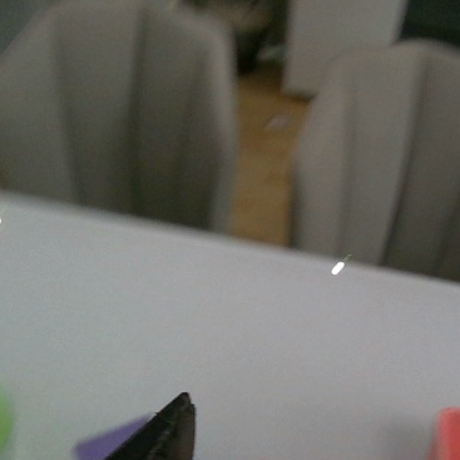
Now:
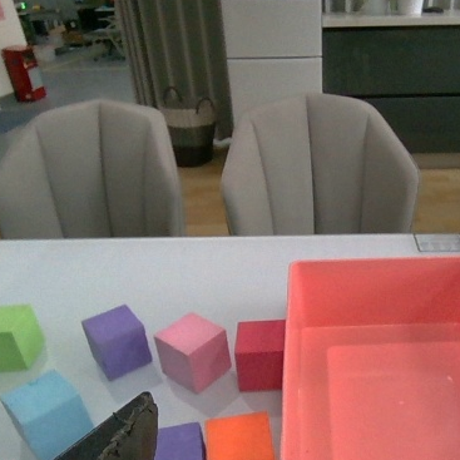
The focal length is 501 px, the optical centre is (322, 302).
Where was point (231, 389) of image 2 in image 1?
out of view
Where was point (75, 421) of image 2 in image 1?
out of view
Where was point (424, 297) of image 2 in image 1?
out of view
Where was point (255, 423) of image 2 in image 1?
out of view
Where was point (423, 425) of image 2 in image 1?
out of view
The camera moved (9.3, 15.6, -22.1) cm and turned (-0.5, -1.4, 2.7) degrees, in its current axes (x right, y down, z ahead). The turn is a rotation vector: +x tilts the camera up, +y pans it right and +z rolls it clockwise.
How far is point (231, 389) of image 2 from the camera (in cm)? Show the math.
In image 1: out of view, so can't triangulate
Depth by eye ~ 58.1 cm
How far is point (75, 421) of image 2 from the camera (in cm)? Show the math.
In image 1: out of view, so can't triangulate
Depth by eye ~ 49.2 cm
